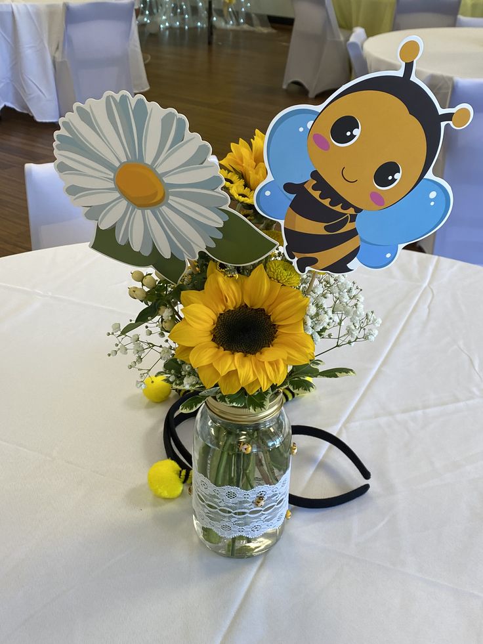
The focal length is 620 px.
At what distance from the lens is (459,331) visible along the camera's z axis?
125cm

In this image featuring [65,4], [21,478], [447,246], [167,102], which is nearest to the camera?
[21,478]

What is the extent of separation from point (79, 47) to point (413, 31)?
7.09 feet

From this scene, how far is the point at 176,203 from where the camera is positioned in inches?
24.7

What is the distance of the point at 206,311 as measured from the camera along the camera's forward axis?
632mm

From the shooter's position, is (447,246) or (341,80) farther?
(341,80)

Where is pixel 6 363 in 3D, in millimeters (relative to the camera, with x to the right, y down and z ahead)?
(-431, 76, 1134)

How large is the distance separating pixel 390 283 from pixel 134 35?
4.47m

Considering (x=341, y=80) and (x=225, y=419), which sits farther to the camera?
(x=341, y=80)

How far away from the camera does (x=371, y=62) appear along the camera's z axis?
122 inches

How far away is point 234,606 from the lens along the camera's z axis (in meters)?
0.75

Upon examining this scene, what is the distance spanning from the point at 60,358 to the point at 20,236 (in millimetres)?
2185

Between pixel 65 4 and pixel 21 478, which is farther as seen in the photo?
pixel 65 4

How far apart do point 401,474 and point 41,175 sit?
121cm

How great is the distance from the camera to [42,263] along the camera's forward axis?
4.74 feet

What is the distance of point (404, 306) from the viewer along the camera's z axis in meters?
1.33

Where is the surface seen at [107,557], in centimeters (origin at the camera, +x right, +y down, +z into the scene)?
(-17, 31, 80)

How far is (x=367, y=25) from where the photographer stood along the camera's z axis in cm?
523

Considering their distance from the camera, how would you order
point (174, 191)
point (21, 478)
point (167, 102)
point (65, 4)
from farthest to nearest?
point (167, 102)
point (65, 4)
point (21, 478)
point (174, 191)

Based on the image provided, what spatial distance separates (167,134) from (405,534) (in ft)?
1.99

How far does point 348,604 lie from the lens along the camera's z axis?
0.75 m

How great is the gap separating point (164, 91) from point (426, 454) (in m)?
5.09

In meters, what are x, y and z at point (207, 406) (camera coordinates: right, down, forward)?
(-0.04, 0.10, 0.74)
